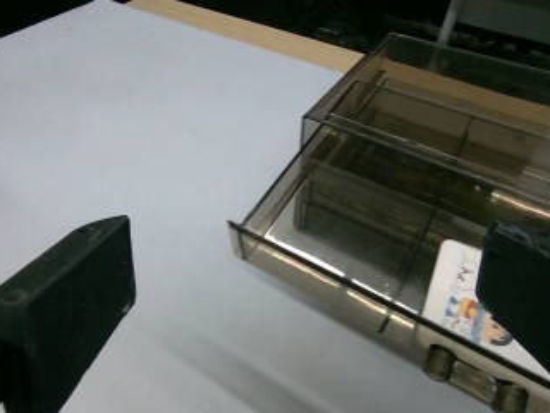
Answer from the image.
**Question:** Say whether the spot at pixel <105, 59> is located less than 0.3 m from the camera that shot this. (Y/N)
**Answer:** N

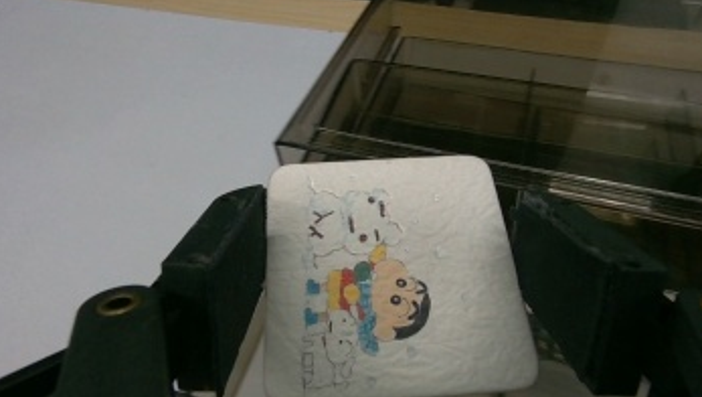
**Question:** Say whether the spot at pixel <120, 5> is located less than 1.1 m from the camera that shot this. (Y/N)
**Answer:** Y

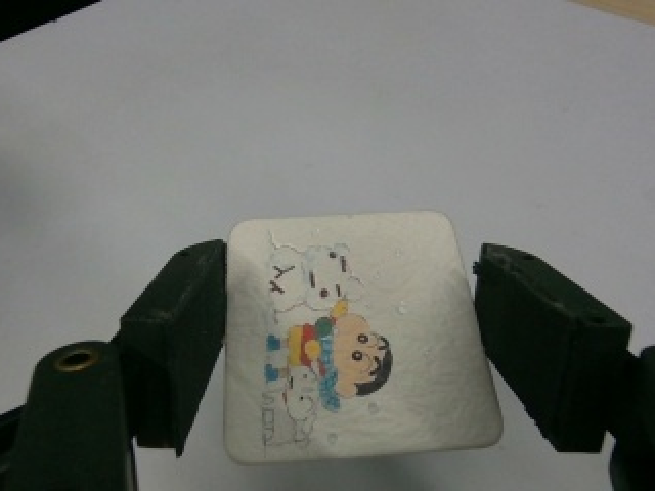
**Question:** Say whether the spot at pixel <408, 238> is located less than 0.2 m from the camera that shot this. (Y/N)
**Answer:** Y

